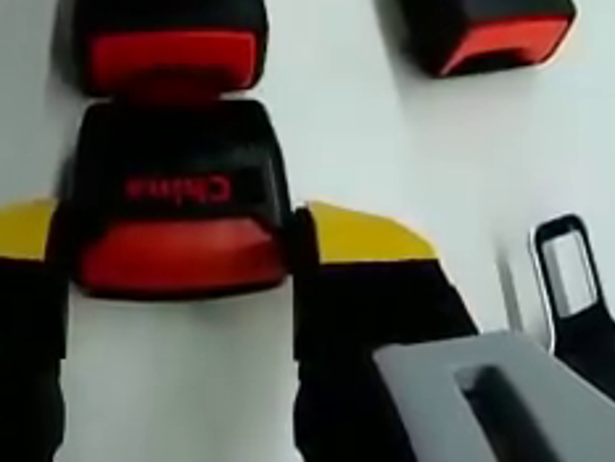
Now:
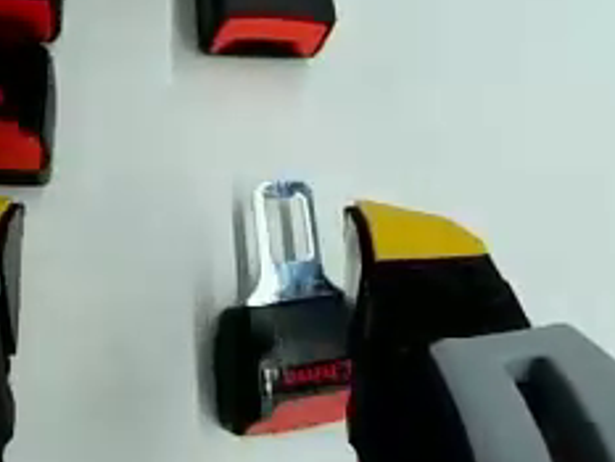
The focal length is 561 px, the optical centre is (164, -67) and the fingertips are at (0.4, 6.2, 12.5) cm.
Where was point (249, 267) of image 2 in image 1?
[523, 322]
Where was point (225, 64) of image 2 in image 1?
[457, 85]
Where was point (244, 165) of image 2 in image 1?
[506, 202]
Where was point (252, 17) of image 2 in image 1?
[491, 24]
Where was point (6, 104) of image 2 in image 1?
[231, 197]
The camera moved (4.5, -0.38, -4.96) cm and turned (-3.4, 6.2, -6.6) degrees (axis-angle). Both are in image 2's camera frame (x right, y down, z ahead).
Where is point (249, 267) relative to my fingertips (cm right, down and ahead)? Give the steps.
Same point in image 1: (523, 322)
Lens distortion: too large to triangulate
Depth ≈ 16.7 cm
Right of the camera ≈ 2.9 cm
Down from the camera ≈ 11.5 cm
Offset = (right, down, depth) - fingertips = (2.9, 11.5, 16.7) - (0.4, 6.2, 12.5) = (2.5, 5.3, 4.2) cm
Between the fingers? no
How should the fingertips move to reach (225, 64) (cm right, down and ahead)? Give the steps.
Same point in image 1: (457, 85)
Lens distortion: too large to triangulate
Depth ≈ 21.8 cm
Right of the camera = (x - centre x) * depth / focal length = (225 - 164) * 21.8 / 561 = 2.4 cm
Down from the camera = (y - centre y) * depth / focal length = (64 - (-67)) * 21.8 / 561 = 5.1 cm
Offset = (right, down, depth) - fingertips = (2.4, 5.1, 21.8) - (0.4, 6.2, 12.5) = (2.0, -1.1, 9.3) cm
Between the fingers? no
